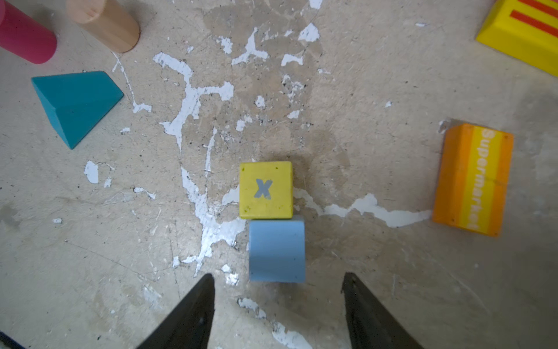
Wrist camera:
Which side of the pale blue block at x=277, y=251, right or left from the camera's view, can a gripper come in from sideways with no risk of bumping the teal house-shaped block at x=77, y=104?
right

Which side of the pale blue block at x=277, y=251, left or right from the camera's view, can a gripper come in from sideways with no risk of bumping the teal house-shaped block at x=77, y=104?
right

